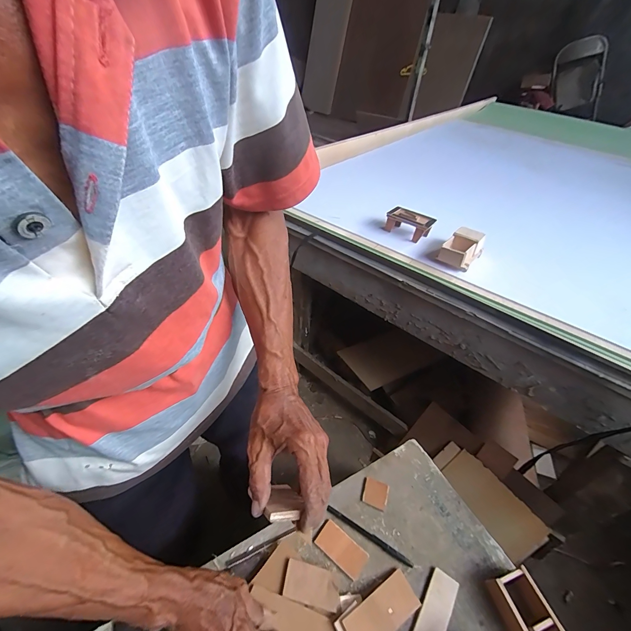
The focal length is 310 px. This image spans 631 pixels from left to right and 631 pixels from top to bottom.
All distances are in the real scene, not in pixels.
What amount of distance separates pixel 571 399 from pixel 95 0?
2.744 feet

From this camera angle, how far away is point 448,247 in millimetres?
719

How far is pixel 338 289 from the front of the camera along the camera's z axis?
2.987ft

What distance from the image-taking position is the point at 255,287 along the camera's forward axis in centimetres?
36.2

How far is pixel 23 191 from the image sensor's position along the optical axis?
128 millimetres

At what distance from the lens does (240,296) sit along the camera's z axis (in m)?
0.377

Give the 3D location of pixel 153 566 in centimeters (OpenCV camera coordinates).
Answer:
(-15.9, 24.6, 30.7)

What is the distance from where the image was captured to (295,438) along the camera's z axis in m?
0.314

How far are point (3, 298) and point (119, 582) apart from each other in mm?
279

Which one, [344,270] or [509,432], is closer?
[344,270]

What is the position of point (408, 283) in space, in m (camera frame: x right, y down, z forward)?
(0.216, -0.075, 0.730)

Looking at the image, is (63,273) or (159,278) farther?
(159,278)

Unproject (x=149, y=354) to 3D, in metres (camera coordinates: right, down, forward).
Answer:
(-0.129, 0.030, 0.243)

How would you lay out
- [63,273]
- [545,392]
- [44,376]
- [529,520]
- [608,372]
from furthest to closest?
[529,520]
[545,392]
[608,372]
[44,376]
[63,273]

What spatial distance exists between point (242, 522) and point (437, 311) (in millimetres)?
757

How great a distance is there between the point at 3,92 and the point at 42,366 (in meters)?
0.139

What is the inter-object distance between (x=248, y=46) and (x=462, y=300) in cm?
61.3

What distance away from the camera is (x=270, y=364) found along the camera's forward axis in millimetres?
358

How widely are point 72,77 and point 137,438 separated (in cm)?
33.9

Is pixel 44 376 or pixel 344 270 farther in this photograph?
pixel 344 270

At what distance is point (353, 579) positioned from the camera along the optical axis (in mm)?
436

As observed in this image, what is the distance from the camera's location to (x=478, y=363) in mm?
727

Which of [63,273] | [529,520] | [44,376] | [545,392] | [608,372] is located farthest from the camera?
[529,520]
